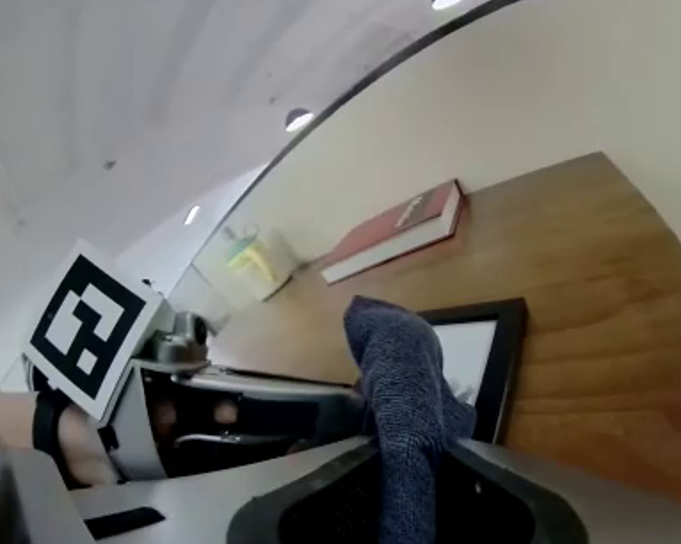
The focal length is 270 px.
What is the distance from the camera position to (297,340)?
1.237 ft

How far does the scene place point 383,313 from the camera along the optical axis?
0.406ft

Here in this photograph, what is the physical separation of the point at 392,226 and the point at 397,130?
18.7 centimetres

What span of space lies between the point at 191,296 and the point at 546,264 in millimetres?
1886

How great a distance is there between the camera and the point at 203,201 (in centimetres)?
514.0

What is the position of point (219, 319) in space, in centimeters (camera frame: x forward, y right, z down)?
(165.5, -75.8, 27.5)

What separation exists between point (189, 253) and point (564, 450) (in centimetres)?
609.7

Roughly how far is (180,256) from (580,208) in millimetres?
5984

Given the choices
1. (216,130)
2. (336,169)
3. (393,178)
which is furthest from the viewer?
(216,130)

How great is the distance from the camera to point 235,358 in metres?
0.52

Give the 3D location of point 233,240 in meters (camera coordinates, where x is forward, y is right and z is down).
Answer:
(0.766, -0.300, -0.089)

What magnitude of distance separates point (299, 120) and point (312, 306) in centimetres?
529.1

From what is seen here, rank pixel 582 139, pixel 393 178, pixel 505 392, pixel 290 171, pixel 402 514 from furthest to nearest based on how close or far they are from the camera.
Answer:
pixel 290 171
pixel 393 178
pixel 582 139
pixel 505 392
pixel 402 514

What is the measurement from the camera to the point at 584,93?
0.25m

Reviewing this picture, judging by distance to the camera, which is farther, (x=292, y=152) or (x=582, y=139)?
(x=292, y=152)

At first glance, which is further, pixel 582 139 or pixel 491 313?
pixel 582 139

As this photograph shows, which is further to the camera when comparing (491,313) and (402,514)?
(491,313)

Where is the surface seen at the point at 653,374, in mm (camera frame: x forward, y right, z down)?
(63, 140, 44)

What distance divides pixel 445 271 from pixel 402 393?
0.684 ft

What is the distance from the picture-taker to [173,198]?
468.7 centimetres

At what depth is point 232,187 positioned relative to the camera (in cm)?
540.9

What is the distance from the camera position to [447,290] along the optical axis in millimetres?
240

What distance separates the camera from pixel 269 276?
73.7cm
